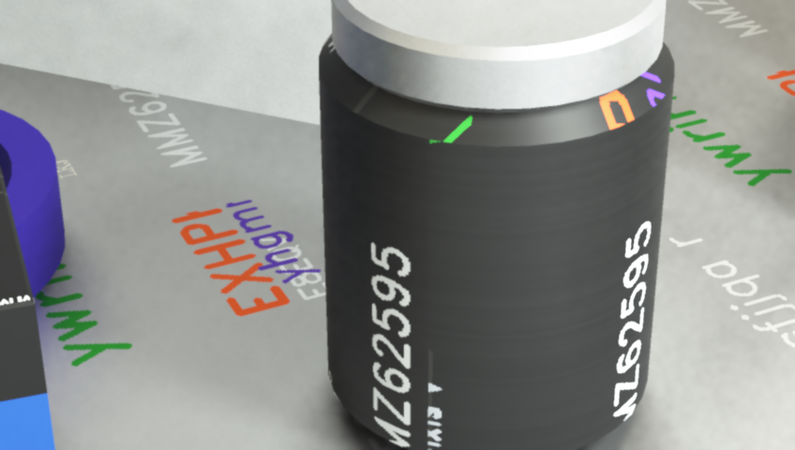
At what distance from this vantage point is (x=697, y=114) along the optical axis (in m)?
0.559

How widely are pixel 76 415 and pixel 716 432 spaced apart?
156 mm

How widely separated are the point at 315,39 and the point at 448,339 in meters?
0.177

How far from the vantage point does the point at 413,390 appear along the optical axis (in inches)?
15.68

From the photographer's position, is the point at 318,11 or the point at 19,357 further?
the point at 318,11

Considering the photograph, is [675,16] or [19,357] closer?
[19,357]

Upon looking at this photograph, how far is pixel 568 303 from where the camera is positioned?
384 mm

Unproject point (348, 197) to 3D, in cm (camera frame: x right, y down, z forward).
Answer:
(-1.1, -0.6, 38.6)

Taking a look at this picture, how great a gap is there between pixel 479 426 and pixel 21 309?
0.364 feet

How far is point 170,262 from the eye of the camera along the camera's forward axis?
0.487 metres

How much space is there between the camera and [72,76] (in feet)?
1.913

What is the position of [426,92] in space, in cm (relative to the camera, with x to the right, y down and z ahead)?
(0.6, -2.7, 36.0)

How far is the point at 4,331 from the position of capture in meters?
0.345

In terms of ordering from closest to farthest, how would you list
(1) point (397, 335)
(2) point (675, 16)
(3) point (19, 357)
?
(3) point (19, 357) < (1) point (397, 335) < (2) point (675, 16)

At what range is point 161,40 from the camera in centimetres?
56.2

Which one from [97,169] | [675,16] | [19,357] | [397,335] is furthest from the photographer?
[675,16]

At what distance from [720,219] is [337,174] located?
0.159 metres

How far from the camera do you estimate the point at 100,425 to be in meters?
0.426

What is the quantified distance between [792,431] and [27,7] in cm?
29.2

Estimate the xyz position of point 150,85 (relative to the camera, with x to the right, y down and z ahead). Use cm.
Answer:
(-8.1, -4.5, 57.3)

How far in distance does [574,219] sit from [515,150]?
2.3 cm

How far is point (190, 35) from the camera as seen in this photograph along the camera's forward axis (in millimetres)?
556
